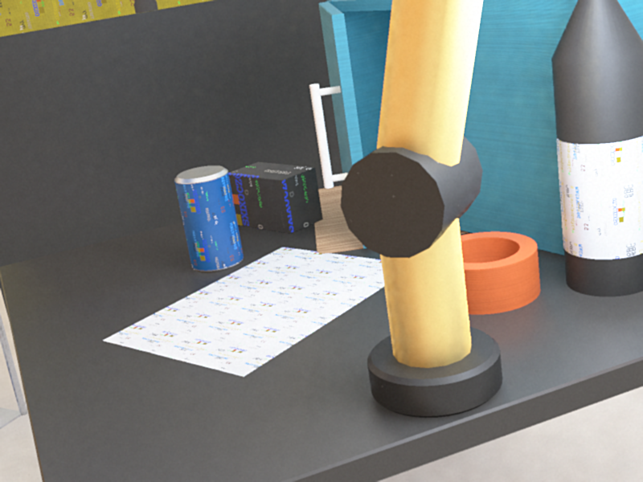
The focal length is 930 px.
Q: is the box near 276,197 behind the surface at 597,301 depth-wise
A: Yep.
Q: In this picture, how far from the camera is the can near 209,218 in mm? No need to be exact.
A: Approximately 1130 mm.
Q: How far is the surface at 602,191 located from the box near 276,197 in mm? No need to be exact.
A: My estimate is 492 mm.
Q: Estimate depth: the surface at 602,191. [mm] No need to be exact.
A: Approximately 885 mm.
